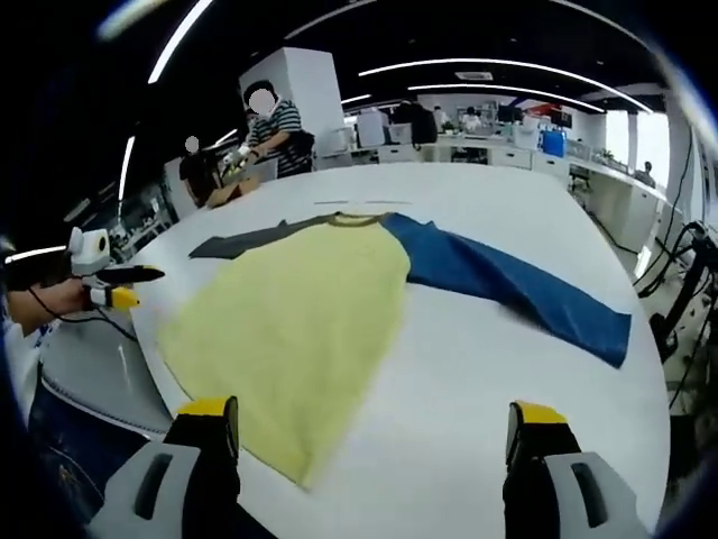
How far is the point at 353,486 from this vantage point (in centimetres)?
11.4

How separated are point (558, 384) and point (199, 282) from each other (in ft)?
1.789

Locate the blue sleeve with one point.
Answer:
[511,295]

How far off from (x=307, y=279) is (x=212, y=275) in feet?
0.800

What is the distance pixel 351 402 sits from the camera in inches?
6.29

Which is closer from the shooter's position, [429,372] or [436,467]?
[436,467]

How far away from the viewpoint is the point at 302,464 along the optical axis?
12.9cm

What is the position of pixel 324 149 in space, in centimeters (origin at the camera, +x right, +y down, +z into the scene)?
(-57.7, -187.4, 271.8)

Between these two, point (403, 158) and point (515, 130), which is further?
point (403, 158)

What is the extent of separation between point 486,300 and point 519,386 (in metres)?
0.095

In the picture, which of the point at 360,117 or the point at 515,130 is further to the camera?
the point at 360,117

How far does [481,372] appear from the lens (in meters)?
0.159

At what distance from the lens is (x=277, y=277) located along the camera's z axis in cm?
31.2

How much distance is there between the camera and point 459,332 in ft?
0.628

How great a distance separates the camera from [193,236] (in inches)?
28.94

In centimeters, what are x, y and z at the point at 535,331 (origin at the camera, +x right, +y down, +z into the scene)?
(14.8, 3.6, 17.0)

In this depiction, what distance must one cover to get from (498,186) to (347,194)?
430 mm

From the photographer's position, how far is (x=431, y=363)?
17.6cm
